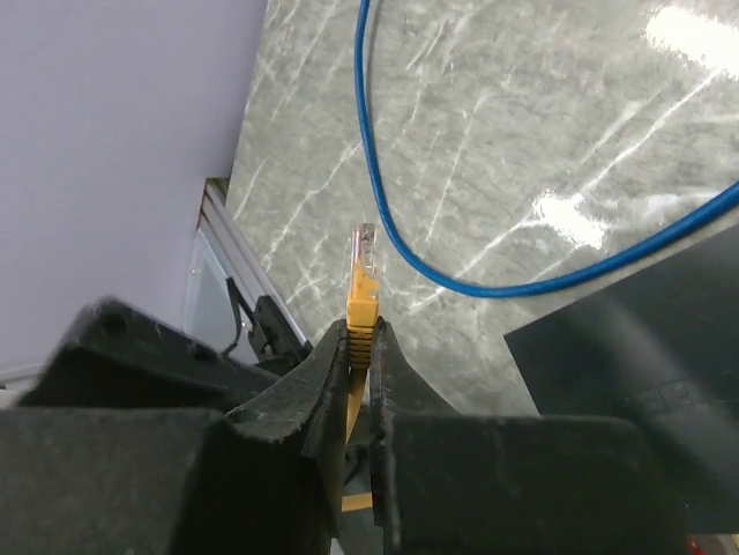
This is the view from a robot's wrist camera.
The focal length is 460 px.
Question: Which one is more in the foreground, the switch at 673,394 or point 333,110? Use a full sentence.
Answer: When the switch at 673,394 and point 333,110 are compared by distance to the camera, the closer is the switch at 673,394.

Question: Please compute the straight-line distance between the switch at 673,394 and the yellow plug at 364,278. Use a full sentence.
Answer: Going straight from the switch at 673,394 to the yellow plug at 364,278 covers 13.2 cm.

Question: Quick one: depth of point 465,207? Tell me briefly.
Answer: The camera sees point 465,207 at a depth of 27.1 cm.

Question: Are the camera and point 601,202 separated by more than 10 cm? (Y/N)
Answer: Y.

